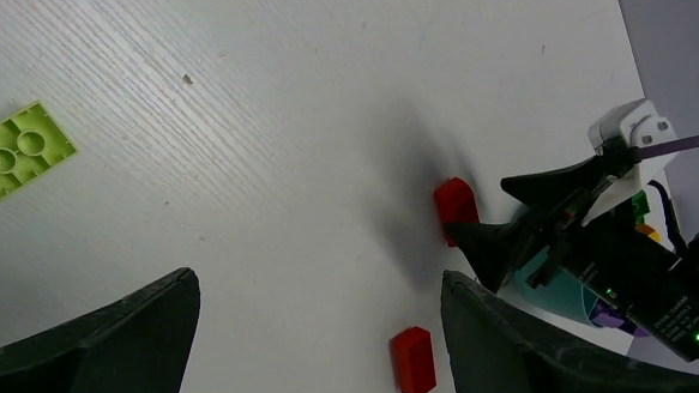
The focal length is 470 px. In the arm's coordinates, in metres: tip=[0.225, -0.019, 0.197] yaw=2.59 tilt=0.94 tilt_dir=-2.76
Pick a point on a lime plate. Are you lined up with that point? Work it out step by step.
Lime plate: at (18, 149)
Going straight down, the gripper lands at: (139, 213)
Gap right in the image ≈ -0.062 m
Gap up in the image ≈ 0.041 m
Image right, in the arm's axes = (cos(yaw), sin(yaw)) = (cos(2.59), sin(2.59)) = (-0.852, 0.524)
Image up, in the arm's axes = (-sin(yaw), cos(yaw)) = (-0.524, -0.852)
Move = gap right × image right + gap up × image up = -0.062 × (-0.852, 0.524) + 0.041 × (-0.524, -0.852) = (0.031, -0.067) m
Goal = tip + move = (0.225, -0.019) + (0.031, -0.067) = (0.256, -0.086) m
Length of the move = √(0.031² + (-0.067)²) = 0.074 m
Lined up (within 0.02 m)? 0.074 ≥ 0.02, so no
